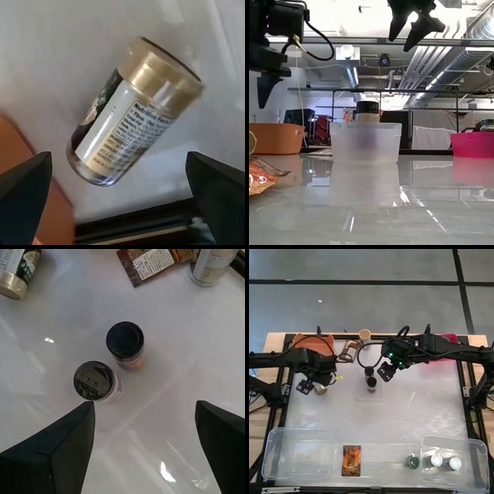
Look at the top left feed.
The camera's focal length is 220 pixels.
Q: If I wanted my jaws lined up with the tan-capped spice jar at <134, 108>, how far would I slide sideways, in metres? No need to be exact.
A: Right by 0.01 m
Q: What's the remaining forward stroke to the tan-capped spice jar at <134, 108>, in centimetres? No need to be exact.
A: 4 cm
